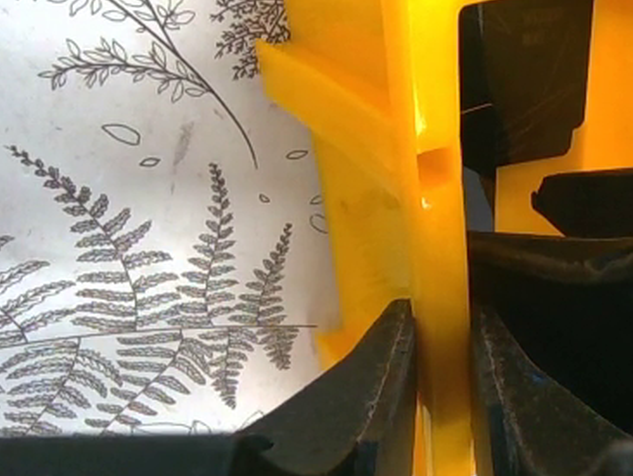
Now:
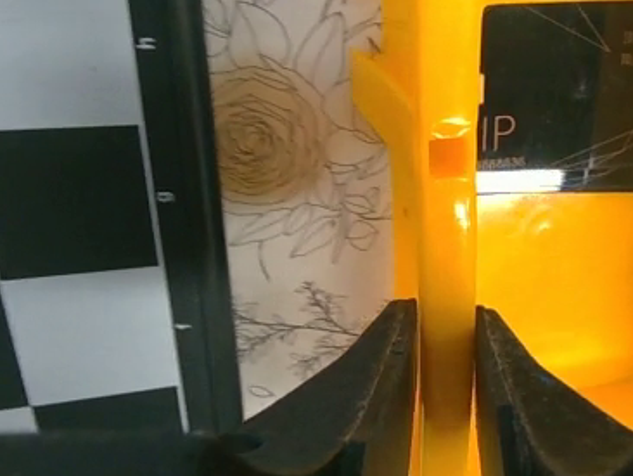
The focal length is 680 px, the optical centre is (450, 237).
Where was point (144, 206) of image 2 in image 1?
out of view
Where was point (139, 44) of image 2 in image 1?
out of view
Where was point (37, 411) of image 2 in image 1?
out of view
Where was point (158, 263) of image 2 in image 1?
out of view
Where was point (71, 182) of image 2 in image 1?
out of view
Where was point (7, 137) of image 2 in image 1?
out of view
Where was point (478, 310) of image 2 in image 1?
moved
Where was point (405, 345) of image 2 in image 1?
on the gripper
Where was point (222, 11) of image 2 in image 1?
out of view
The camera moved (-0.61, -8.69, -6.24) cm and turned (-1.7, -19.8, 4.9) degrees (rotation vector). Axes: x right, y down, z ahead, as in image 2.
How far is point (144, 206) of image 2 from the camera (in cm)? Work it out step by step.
Same point in image 1: out of view, so can't triangulate
Depth ≈ 16.0 cm
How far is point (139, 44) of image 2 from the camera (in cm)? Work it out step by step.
Same point in image 1: out of view, so can't triangulate
Depth ≈ 14.7 cm
